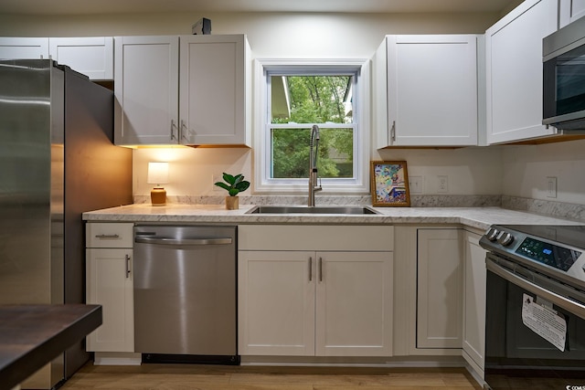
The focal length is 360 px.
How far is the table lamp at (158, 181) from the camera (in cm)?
266.6
